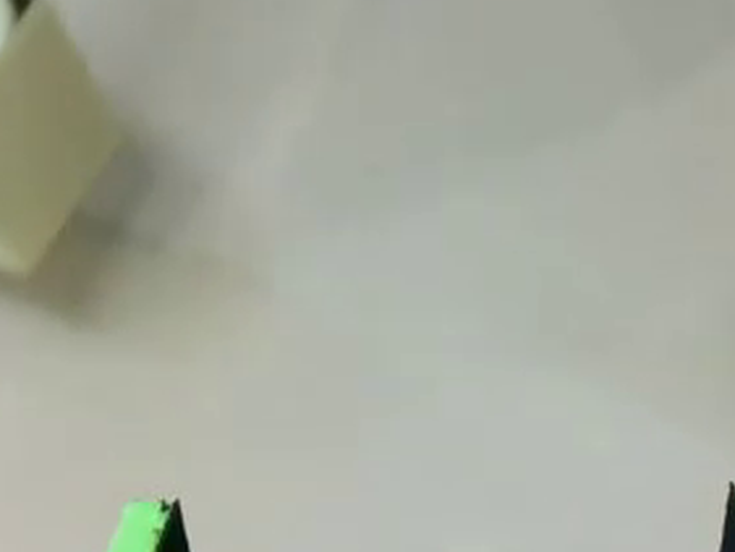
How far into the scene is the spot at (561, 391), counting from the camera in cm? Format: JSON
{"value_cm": 37.8}
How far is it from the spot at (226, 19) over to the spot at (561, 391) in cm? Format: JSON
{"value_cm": 27.7}
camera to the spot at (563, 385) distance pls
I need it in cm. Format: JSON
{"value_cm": 37.8}
